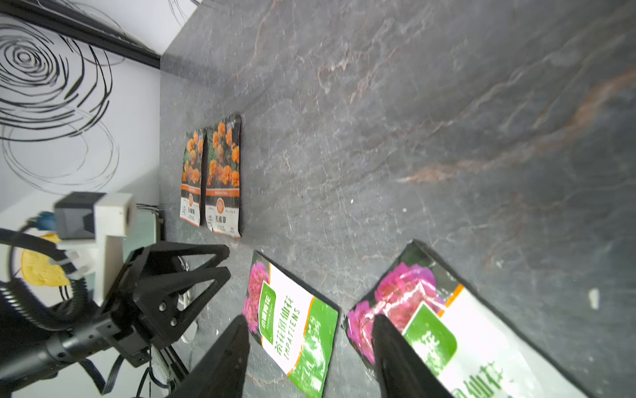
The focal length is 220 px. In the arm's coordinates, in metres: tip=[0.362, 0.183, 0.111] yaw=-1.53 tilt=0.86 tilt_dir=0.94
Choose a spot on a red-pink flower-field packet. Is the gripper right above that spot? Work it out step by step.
Red-pink flower-field packet: pixel (480, 358)
Where the gripper would land: (399, 274)
Gap right in the picture ≈ 0.047 m
Gap up in the picture ≈ -0.039 m
Picture right, in the arm's axes = (cos(yaw), sin(yaw)) = (cos(-1.53), sin(-1.53)) = (0.041, -0.999)
Picture up, in the arm's axes = (-sin(yaw), cos(yaw)) = (0.999, 0.041)
Move = gap right · picture right + gap up · picture up = 0.047 · (0.041, -0.999) + (-0.039) · (0.999, 0.041) = (-0.037, -0.049) m
Target = tip + move = (0.362, 0.183) + (-0.037, -0.049) = (0.325, 0.134) m
Distance to move = √((-0.037)² + (-0.049)²) = 0.061 m
Lined up (within 0.02 m)? 0.061 ≥ 0.02, so no
